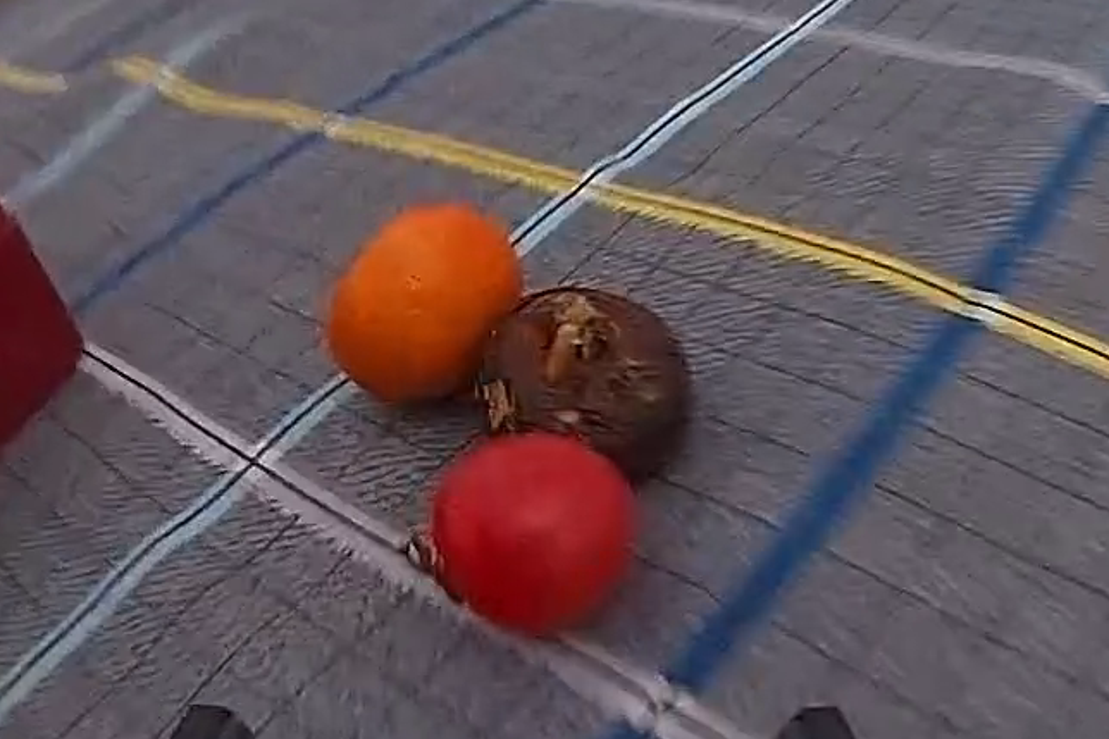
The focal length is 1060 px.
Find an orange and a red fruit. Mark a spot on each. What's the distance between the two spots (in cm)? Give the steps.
Orange: pixel (415, 305), depth ~ 19.2 cm
Red fruit: pixel (531, 515), depth ~ 15.6 cm
Offset in the image plane ~ 4.2 cm
Depth offset = 19.2 - 15.6 = 3.6 cm
Total distance = sqrt(offset in the image plane**2 + depth offset**2) = sqrt(4.2**2 + 3.6**2) = 5.5 cm
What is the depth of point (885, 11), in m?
0.30
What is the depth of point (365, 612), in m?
0.18
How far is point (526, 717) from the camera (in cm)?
15.8
